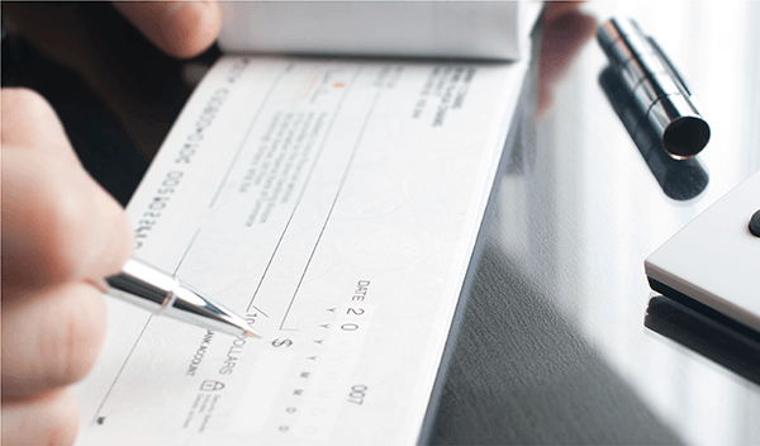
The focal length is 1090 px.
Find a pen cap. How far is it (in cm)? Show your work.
Location: (655, 88)
Opposite edges: (609, 19), (698, 152)
Span in the image = √((698 - 609)² + (152 - 19)²) = 160 px
Real span ≈ 4.9 cm
Depth = focal length × real span / span in the image = 1090 × 4.9 / 160 = 33.4 cm
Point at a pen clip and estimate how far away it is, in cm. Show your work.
Location: (669, 65)
Opposite edges: (647, 36), (690, 95)
Span in the image = √((690 - 647)² + (95 - 36)²) = 73 px
Real span ≈ 2.3 cm
Depth = focal length × real span / span in the image = 1090 × 2.3 / 73 = 34.3 cm
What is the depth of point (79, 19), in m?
0.441
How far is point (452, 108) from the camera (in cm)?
35.7
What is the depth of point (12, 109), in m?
0.265
